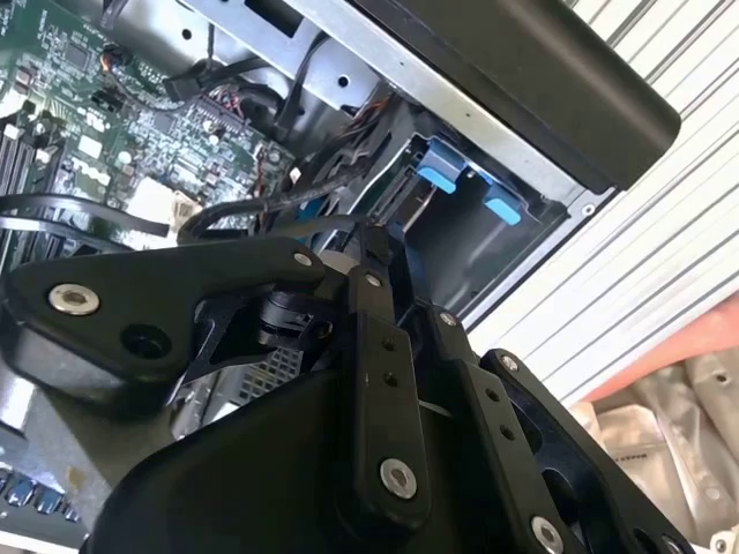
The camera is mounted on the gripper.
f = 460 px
The z-distance from the camera to the spot at (x=448, y=22) is 13.8 cm.
The spot at (x=614, y=46) is farther from the camera than the spot at (x=502, y=149) by 13.5 cm.
Along the camera's viewing axis, the spot at (x=709, y=429) is 64.0 cm out.
The camera's distance to the spot at (x=489, y=72) is greater than its distance to the spot at (x=679, y=533) by 6.2 cm.
From the spot at (x=502, y=149) to the spot at (x=709, y=429) it is 69.9 cm.
The spot at (x=371, y=176) lies at roughly 19.5 cm from the camera.
The Euclidean distance from the spot at (x=371, y=176) to the spot at (x=679, y=533) measures 15.4 cm.
